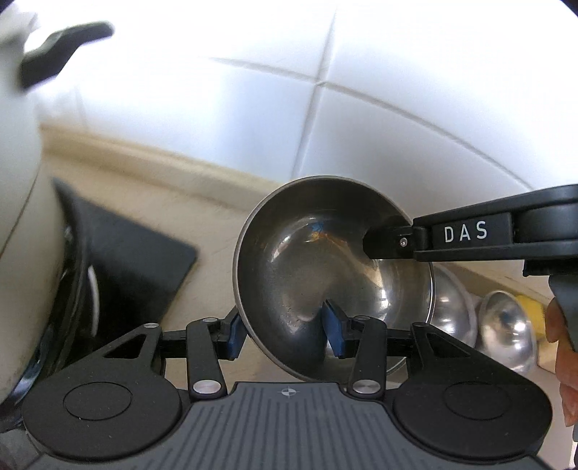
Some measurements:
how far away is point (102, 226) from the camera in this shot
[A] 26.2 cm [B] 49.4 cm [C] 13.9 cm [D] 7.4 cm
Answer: [A] 26.2 cm
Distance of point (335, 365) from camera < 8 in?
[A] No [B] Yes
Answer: [B] Yes
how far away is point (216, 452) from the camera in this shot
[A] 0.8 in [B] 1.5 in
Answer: [B] 1.5 in
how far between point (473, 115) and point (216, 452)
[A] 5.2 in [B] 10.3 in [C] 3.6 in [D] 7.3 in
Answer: [B] 10.3 in
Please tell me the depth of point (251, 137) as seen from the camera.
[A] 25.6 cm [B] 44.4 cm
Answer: [A] 25.6 cm
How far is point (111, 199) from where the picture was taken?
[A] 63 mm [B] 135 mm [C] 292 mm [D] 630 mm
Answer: [C] 292 mm
